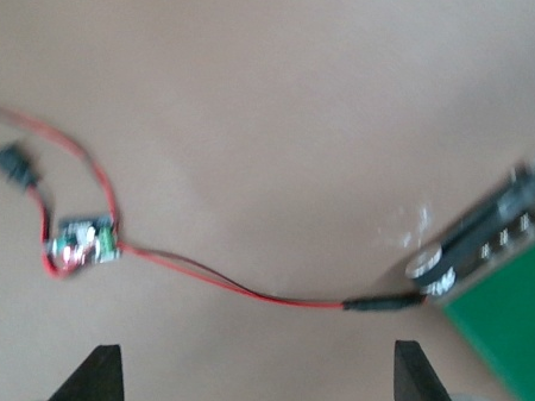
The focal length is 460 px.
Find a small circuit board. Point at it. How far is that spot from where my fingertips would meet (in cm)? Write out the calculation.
Where the fingertips would meet: pixel (261, 353), depth ≈ 16.4 cm
Small circuit board: pixel (87, 239), depth ≈ 37.1 cm
Ahead = object depth − fingertip depth = 37.1 − 16.4 = 20.7 cm
Right of the fingertips ≈ -15.4 cm
Down from the fingertips ≈ -1.3 cm
Distance = √(ahead² + right² + down²) = √(20.7² + (-15.4)² + (-1.3)²) = 25.8 cm
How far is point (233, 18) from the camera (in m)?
0.346
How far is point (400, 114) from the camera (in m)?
0.339
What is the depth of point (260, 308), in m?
0.371
